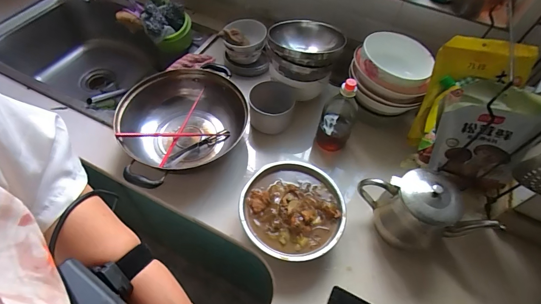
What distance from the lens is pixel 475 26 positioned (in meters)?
0.717

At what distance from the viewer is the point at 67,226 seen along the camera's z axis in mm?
290

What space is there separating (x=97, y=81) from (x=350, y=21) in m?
0.810

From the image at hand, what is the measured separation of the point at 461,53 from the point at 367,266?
0.452 m

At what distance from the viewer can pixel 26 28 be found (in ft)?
3.346

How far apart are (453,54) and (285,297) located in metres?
0.562

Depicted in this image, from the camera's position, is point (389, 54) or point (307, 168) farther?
point (389, 54)

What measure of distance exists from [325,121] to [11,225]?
0.540 metres

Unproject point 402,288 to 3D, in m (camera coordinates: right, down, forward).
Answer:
(0.237, 0.244, 0.581)

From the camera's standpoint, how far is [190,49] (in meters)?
0.910

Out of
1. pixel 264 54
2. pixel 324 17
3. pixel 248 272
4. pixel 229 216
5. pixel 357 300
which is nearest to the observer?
pixel 357 300

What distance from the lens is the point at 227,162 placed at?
68.6cm

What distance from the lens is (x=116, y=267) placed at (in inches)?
11.29

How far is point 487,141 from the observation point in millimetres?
534

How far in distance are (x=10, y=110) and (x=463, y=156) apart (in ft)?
2.096

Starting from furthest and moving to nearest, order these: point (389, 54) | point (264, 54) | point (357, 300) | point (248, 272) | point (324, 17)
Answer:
point (248, 272) → point (264, 54) → point (324, 17) → point (389, 54) → point (357, 300)

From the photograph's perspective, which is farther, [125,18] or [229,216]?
[125,18]

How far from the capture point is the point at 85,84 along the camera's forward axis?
1022 millimetres

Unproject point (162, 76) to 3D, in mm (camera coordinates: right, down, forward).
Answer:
(-249, -174, 720)

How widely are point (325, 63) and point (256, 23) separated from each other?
256 millimetres

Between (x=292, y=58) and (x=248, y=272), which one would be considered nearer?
(x=292, y=58)

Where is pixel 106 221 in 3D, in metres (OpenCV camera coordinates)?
(-0.161, 0.069, 0.311)

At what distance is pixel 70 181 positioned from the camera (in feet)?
1.015
